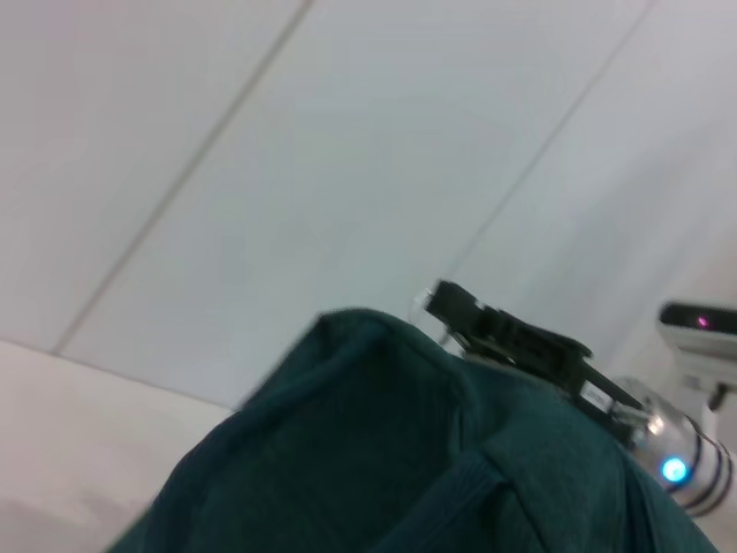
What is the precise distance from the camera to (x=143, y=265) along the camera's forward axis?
20.29 inches

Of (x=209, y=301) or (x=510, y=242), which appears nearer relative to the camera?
(x=209, y=301)

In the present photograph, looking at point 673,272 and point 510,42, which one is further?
point 673,272

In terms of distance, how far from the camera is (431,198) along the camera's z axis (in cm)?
68.0

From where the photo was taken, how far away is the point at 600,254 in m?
0.986

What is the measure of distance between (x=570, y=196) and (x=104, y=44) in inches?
23.30

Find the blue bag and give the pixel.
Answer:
[380, 462]

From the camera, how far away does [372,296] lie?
2.300ft

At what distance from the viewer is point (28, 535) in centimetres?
32.8

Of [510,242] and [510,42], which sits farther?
[510,242]

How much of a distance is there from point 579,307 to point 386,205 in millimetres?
500

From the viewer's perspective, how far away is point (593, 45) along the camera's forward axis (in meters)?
0.725

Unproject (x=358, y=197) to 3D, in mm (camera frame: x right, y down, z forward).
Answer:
(-2, -72, 617)

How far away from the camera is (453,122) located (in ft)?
2.119

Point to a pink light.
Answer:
[703, 322]

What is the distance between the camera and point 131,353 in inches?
21.74

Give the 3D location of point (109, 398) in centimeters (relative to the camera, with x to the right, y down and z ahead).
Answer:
(-18.5, 8.7, 52.1)

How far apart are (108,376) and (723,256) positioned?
1211mm

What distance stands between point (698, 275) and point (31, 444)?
1.228 m
